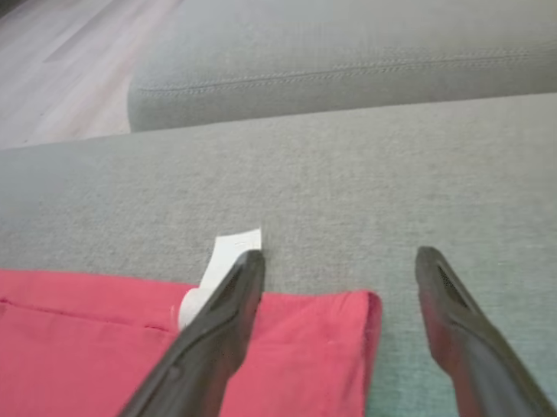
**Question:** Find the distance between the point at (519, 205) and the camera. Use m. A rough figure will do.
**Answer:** about 0.17 meters

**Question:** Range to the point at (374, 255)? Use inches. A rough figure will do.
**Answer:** about 7 inches

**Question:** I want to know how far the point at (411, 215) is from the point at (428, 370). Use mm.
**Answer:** about 79 millimeters

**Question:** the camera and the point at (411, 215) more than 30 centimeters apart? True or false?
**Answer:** false

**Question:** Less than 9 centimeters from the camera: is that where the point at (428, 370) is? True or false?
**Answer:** false

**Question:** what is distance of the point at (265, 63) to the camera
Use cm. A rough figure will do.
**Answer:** about 42 centimeters

